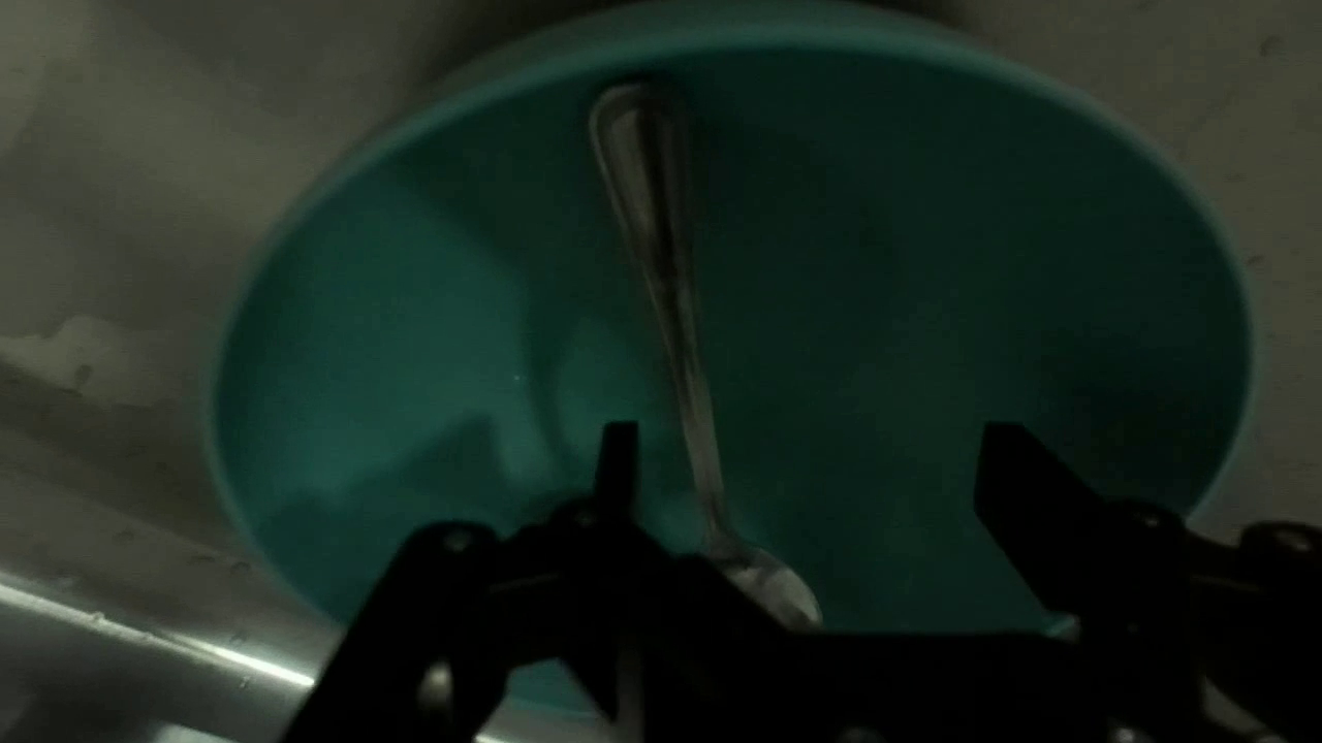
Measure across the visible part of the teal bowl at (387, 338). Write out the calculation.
True size: about 14.2 cm
Edges: (239, 304), (1249, 324)
Size in the image = sqrt((1249 - 239)^2 + (324 - 304)^2) = 1010 px
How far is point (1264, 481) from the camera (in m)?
0.23
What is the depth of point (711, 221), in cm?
16.5
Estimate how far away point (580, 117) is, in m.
0.14
